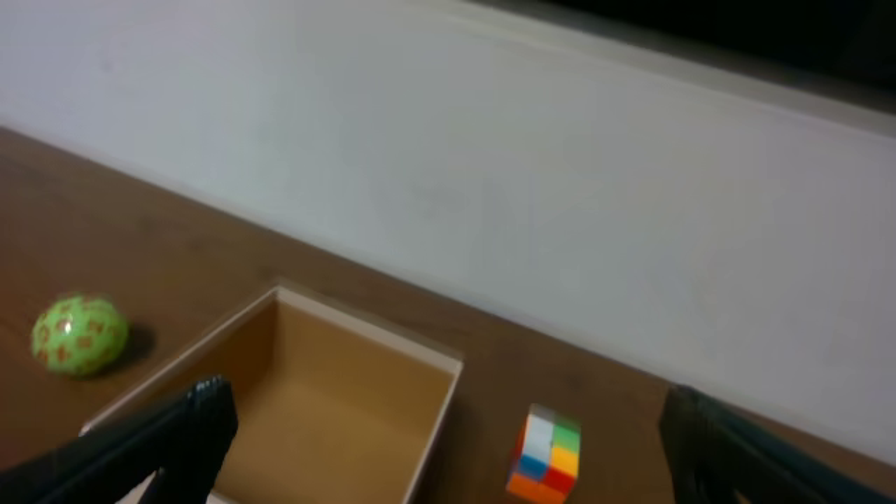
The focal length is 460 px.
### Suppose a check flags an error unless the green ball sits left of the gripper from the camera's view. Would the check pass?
Yes

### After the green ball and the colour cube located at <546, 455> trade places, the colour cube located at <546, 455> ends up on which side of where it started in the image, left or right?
Left

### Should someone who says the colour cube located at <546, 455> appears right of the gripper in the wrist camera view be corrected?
No

